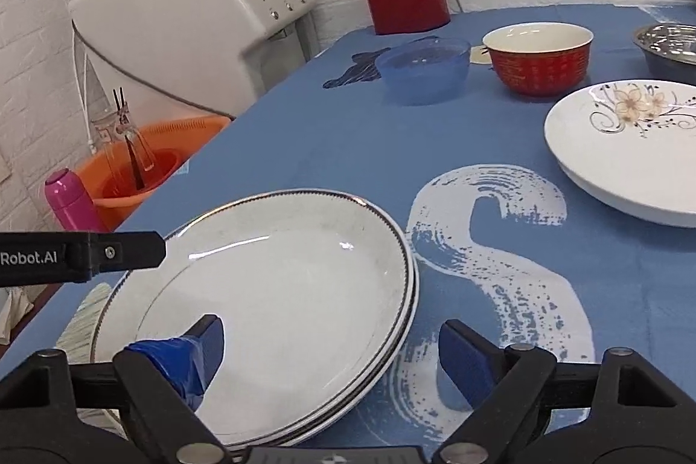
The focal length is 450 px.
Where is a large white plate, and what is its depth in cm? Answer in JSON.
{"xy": [669, 153], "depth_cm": 25.8}
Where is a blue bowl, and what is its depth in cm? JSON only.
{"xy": [425, 71], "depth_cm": 41.0}
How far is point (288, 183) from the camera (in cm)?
37.7
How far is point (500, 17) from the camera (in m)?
0.682
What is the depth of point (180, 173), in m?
0.466
